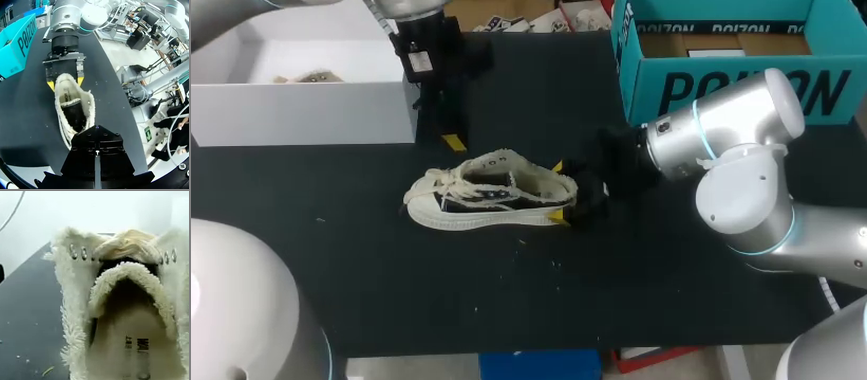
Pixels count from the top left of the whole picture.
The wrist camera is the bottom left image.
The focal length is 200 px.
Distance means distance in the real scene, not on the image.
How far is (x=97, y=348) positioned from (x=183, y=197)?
48.7cm

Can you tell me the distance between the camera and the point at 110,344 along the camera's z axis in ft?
0.436

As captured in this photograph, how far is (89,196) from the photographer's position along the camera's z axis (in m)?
1.366

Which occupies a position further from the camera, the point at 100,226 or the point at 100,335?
the point at 100,226

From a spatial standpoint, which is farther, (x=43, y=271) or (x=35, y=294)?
(x=43, y=271)

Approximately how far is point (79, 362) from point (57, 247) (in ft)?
0.233

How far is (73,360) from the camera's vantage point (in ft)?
0.304

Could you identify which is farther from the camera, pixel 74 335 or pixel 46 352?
pixel 46 352

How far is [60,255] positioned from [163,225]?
4.693ft

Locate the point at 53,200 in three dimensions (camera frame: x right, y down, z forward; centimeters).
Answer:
(-33.0, -65.1, 140.5)

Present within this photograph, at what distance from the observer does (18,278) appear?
1.140 ft

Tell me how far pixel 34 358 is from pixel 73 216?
1.416 meters

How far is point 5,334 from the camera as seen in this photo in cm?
20.0

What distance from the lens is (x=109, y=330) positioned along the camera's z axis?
0.139 meters

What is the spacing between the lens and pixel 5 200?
4.471ft

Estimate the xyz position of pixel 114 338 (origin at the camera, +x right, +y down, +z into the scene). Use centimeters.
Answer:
(1.4, 3.7, 13.6)

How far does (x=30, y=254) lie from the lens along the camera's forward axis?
5.269 ft

